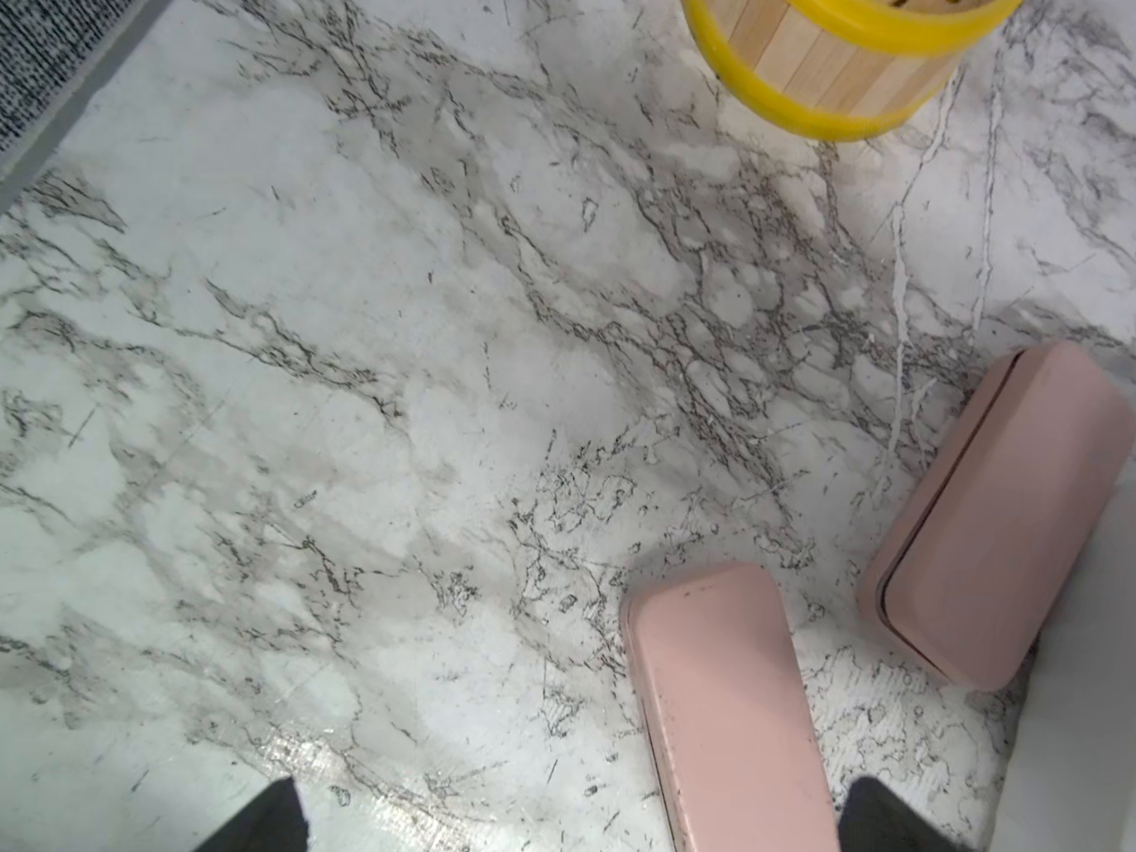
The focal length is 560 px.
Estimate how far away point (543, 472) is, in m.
0.259
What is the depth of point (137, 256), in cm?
24.1
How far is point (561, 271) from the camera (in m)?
0.268
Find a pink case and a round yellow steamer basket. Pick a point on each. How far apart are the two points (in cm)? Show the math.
Pink case: at (971, 564), depth: about 24.9 cm
Round yellow steamer basket: at (834, 61), depth: about 24.9 cm
Gap across the image: about 22.0 cm
Depth gap = 24.9 - 24.9 = 0.0 cm
Distance = sqrt(gap across the image^2 + depth gap^2) = sqrt(22.0^2 + 0.0^2) = 22.0 cm
